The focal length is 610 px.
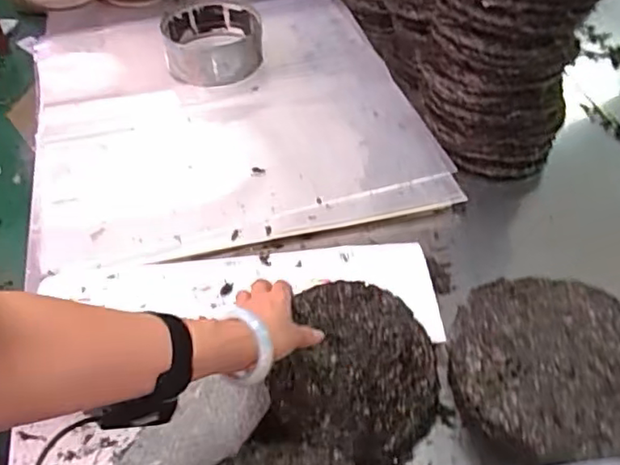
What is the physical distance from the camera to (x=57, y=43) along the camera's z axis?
123.3 cm

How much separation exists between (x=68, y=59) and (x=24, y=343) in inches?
37.99

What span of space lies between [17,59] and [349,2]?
1.581 metres

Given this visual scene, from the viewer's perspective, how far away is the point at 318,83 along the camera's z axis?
44.64 inches

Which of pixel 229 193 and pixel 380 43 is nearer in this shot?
pixel 229 193

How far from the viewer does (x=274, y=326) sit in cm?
59.3

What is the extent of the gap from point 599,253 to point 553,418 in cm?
39.5

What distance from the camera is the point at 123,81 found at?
1150 mm

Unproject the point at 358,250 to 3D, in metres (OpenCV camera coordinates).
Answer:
(0.067, 0.026, 0.874)

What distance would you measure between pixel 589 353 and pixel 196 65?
80.6 centimetres

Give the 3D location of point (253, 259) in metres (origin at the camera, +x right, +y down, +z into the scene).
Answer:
(-0.082, 0.038, 0.859)

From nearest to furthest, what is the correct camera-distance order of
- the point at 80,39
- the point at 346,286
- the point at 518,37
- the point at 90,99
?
the point at 346,286
the point at 518,37
the point at 90,99
the point at 80,39

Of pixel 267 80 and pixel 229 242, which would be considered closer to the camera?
pixel 229 242

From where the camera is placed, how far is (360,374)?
28.30 inches

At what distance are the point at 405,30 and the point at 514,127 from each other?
299 millimetres

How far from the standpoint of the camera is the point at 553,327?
0.676 meters

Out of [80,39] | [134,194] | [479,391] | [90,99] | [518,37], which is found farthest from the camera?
[80,39]

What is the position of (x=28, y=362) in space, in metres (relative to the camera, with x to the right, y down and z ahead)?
(-0.182, 0.084, 0.385)

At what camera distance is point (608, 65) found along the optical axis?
1261mm

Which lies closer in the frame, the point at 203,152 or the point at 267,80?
the point at 203,152

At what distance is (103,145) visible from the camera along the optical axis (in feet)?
3.406

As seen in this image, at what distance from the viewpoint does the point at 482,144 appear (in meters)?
0.997

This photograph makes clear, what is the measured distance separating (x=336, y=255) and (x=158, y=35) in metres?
0.672
